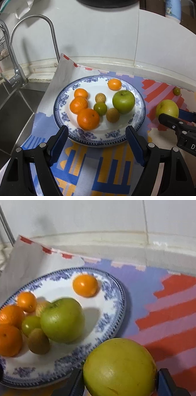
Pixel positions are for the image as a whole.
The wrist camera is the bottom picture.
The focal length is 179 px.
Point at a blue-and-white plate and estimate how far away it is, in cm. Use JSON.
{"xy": [117, 302], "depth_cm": 21.4}
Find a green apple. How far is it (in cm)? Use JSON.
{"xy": [62, 320], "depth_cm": 16.7}
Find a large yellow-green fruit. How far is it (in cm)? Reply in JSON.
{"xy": [120, 372], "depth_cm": 10.0}
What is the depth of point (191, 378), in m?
0.146
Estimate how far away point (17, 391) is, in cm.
16.0
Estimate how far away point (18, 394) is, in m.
0.158
